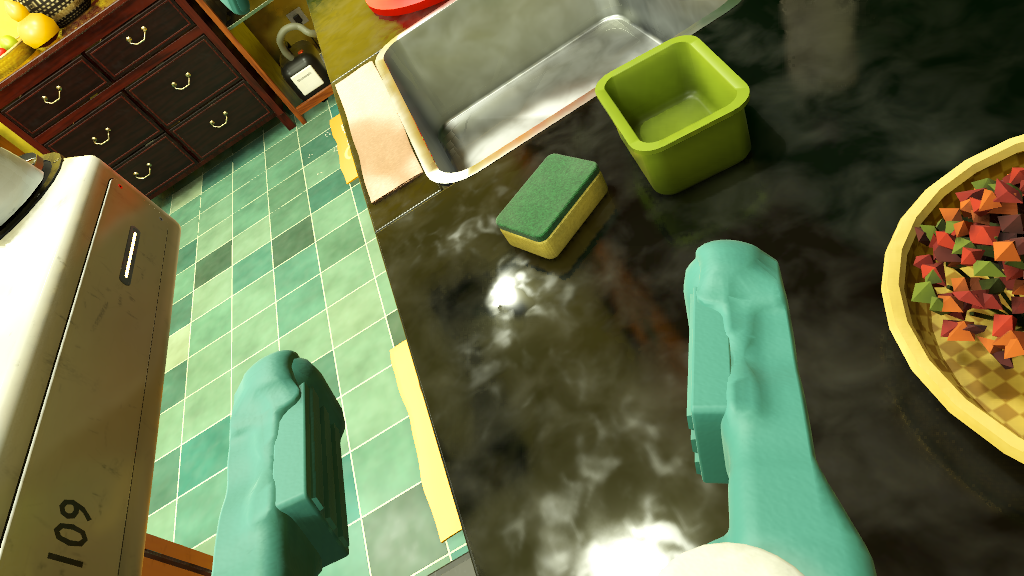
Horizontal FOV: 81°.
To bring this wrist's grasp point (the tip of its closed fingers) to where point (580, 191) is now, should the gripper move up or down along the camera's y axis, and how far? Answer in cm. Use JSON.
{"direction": "up", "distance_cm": 9.2}

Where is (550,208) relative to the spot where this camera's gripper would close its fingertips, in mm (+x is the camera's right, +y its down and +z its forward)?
(35, -78, 387)

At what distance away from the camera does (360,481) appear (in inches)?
61.26

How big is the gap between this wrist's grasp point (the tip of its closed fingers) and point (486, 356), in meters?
0.367

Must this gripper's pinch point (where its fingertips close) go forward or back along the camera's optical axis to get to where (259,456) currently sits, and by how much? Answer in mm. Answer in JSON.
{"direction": "back", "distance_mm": 22}

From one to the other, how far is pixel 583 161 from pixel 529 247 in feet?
0.293

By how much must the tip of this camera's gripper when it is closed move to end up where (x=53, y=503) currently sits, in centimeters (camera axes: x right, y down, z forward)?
(-18.8, 7.9, 12.7)

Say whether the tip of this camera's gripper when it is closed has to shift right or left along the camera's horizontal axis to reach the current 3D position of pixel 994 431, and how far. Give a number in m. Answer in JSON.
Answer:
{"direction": "right", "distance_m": 0.223}

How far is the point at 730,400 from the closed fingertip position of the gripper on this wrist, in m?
0.052

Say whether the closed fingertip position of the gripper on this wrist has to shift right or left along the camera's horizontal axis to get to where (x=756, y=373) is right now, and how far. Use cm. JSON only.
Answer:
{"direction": "right", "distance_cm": 3.7}

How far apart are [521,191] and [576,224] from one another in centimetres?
6.0

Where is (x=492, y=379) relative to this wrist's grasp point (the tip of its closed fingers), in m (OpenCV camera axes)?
(-0.013, 0.061, 0.347)

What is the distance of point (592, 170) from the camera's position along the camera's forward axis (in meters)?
0.516

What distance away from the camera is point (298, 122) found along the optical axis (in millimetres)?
3098

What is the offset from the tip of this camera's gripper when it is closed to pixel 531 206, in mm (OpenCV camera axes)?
(19, -81, 400)

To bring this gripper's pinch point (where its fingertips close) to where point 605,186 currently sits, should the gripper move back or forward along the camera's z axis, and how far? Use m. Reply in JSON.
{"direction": "forward", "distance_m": 0.410}

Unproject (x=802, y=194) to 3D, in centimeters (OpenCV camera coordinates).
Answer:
(21.6, -7.0, 44.7)

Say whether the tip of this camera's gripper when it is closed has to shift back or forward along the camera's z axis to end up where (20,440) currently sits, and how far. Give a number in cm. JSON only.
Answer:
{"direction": "forward", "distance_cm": 13.1}

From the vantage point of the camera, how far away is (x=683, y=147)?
0.466 meters
